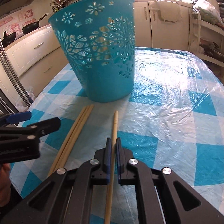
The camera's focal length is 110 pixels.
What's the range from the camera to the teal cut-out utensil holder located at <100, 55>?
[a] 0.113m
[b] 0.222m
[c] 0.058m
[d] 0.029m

a

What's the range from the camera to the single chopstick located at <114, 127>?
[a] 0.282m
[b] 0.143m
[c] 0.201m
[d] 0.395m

b

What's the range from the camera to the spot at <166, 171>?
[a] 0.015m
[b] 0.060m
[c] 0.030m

b

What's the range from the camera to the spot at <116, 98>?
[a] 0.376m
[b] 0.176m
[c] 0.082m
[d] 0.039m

b

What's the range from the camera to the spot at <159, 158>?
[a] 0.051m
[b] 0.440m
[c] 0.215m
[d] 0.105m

d

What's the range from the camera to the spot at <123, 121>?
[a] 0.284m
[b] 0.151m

b

